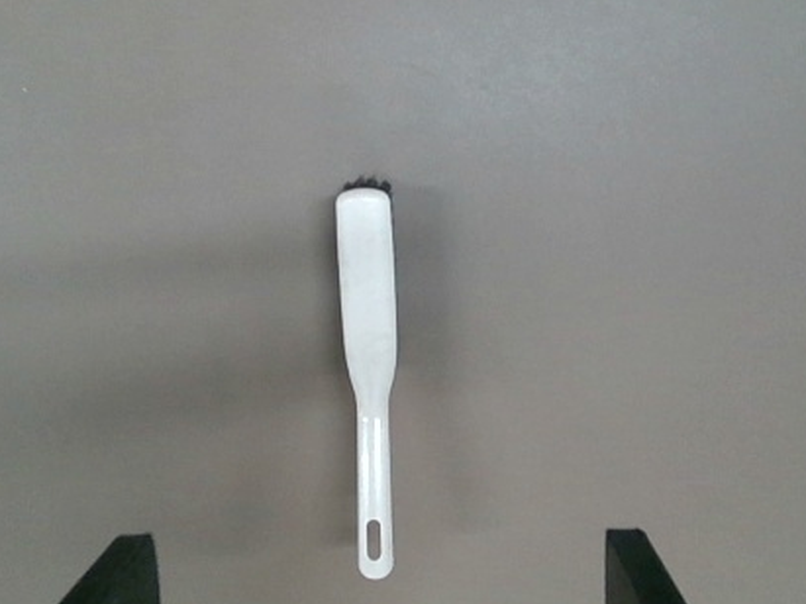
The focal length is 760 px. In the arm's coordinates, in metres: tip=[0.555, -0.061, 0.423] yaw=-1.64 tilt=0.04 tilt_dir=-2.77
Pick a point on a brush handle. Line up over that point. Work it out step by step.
Brush handle: pixel (373, 422)
Spot straight below the gripper: (404, 260)
Error right in the picture ≈ -0.024 m
Error up in the picture ≈ -0.115 m
Picture right, in the arm's axes = (cos(yaw), sin(yaw)) = (cos(-1.64), sin(-1.64)) = (-0.069, -0.998)
Picture up, in the arm's axes = (-sin(yaw), cos(yaw)) = (0.998, -0.069)
Move = error right × picture right + error up × picture up = -0.024 × (-0.069, -0.998) + (-0.115) × (0.998, -0.069) = (-0.113, 0.032) m
New position = tip + move = (0.555, -0.061) + (-0.113, 0.032) = (0.442, -0.029) m
Length of the move = √((-0.113)² + 0.032²) = 0.117 m
Already lined up (within 0.02 m)? 0.117 ≥ 0.02, so no
